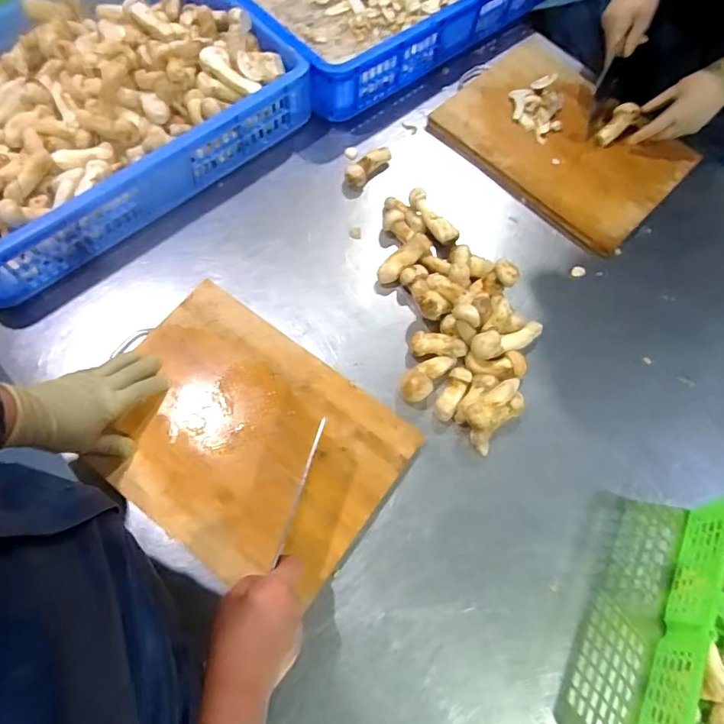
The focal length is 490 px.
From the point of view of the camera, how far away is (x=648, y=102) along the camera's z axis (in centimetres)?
81.1

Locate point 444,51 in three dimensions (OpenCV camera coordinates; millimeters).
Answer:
(150, -568, 898)

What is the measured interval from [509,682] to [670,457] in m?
0.36

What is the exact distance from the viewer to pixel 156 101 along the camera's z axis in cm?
72.5

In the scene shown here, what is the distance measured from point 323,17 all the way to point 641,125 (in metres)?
0.61

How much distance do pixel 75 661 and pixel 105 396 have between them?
42.5cm

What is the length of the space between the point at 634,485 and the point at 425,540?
289mm

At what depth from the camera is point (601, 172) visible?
0.80 m

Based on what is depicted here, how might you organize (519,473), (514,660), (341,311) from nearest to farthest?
(514,660) → (519,473) → (341,311)

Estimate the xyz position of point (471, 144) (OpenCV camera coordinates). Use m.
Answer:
(0.184, -0.364, 0.823)

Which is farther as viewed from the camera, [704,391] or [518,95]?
[518,95]

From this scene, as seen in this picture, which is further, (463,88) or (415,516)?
(463,88)

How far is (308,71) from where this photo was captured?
0.76 m

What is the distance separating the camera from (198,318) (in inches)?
26.60

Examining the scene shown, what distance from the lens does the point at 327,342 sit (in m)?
0.70

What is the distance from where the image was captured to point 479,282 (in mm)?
705

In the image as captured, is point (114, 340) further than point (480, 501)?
Yes

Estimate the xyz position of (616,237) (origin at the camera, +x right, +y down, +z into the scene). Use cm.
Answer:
(40.0, -19.6, 77.1)

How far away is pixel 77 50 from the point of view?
0.73m

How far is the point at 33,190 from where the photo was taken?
0.68 metres

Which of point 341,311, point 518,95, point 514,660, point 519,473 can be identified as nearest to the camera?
point 514,660

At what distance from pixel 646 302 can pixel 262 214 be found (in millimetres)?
605

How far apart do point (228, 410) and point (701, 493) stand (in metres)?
0.61
